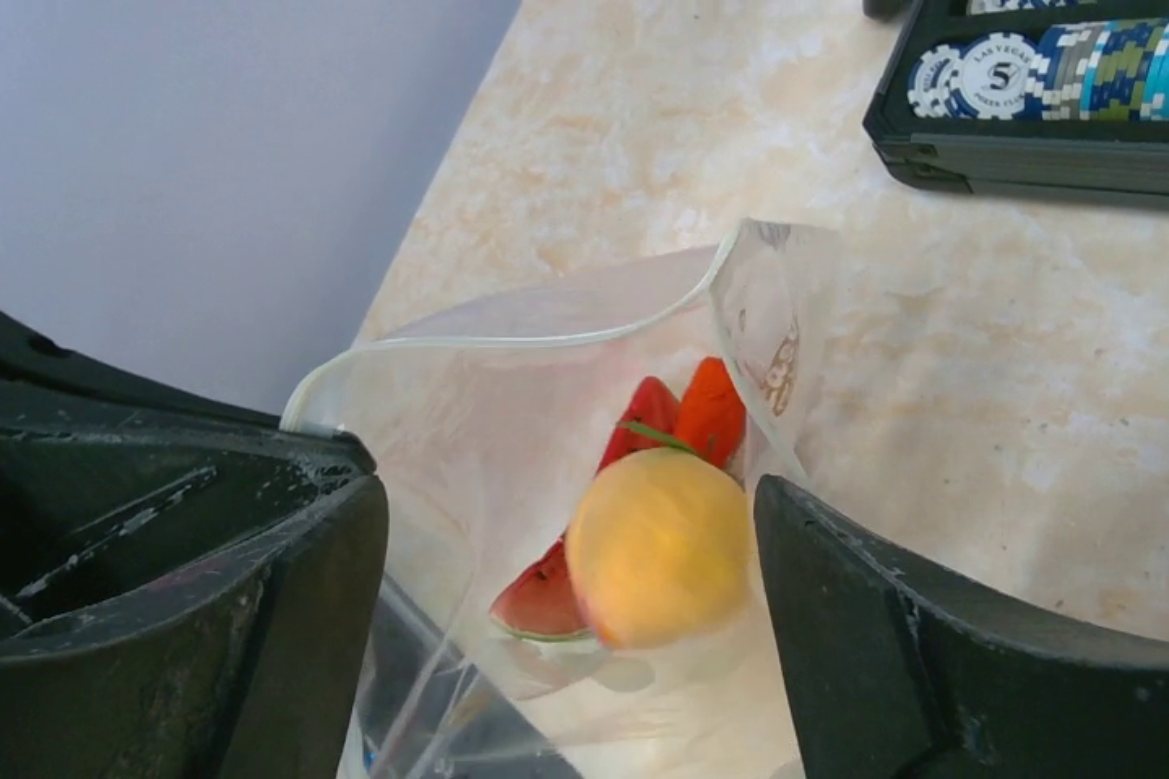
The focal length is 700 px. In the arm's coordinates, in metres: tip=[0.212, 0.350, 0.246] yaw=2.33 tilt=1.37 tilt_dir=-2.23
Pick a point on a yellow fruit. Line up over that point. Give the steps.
Yellow fruit: pixel (669, 593)
Where the gripper would land: (886, 616)
Offset right in the picture ≈ -0.039 m
Offset up in the picture ≈ -0.003 m
Picture right, in the arm's axes = (cos(yaw), sin(yaw)) = (cos(2.33), sin(2.33)) = (-0.688, 0.725)
Picture up, in the arm's axes = (-sin(yaw), cos(yaw)) = (-0.725, -0.688)
Move = offset right * picture right + offset up * picture up = -0.039 * (-0.688, 0.725) + (-0.003) * (-0.725, -0.688) = (0.029, -0.026) m
Goal = tip + move = (0.212, 0.350) + (0.029, -0.026) = (0.241, 0.324) m
Length of the move = sqrt(0.029^2 + (-0.026)^2) = 0.039 m
Lined up before moving (within 0.02 m)? 0.039 >= 0.02, so no
